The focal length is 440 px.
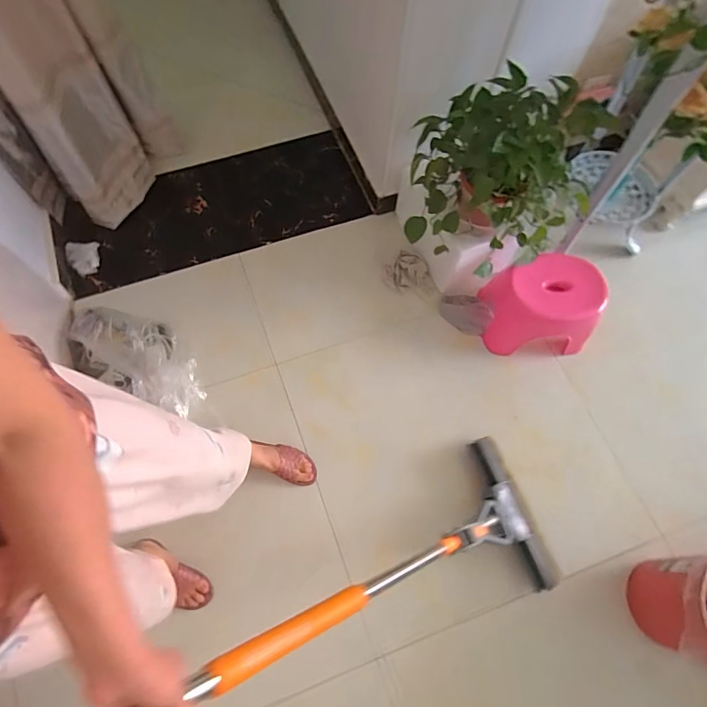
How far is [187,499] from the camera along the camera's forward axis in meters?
0.68

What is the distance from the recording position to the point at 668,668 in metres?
0.93

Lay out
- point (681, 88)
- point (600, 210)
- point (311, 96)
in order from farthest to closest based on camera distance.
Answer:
1. point (311, 96)
2. point (600, 210)
3. point (681, 88)

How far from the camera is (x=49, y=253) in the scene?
1.21 meters

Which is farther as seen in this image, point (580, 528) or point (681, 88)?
point (580, 528)

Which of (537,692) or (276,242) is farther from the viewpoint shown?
(276,242)

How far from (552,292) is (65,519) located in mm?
1173

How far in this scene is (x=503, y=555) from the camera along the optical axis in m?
1.00

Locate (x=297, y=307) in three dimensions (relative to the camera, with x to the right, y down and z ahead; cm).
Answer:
(-17.3, -13.8, 133.9)

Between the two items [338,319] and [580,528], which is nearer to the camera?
[580,528]

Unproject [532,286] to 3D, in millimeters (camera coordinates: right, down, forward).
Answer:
(474, -177, 1197)

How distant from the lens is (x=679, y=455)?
44.89 inches

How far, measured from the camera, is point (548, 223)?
3.767 feet

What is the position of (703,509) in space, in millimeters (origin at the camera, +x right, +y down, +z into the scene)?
(842, 377, 1077)

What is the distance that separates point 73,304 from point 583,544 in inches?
60.34

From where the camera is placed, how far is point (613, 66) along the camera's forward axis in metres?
1.25

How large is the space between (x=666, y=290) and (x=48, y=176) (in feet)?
6.10

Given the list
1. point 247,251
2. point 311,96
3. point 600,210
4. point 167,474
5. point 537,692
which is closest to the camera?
point 167,474

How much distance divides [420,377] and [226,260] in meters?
0.70

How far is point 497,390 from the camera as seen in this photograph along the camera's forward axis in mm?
1230

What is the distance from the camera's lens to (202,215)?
1.45 m

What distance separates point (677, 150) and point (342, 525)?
121.4 cm

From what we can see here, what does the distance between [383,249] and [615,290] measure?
28.00 inches
